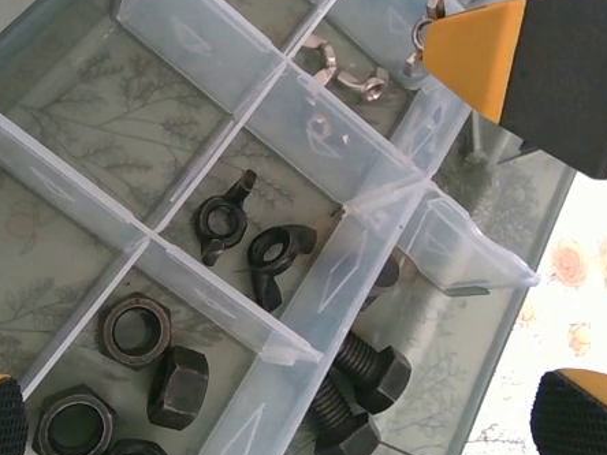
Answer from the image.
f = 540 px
If a tool sits on the right side of the silver wing nut at (427,23) in the camera's view and pushes it sideways, will the silver wing nut at (427,23) move away from the gripper? Answer: no
Suppose a fan blew on the translucent organiser box at (194,51) from the side that faces the centre of the picture. Which way would it get pushed, right or left? Answer: left
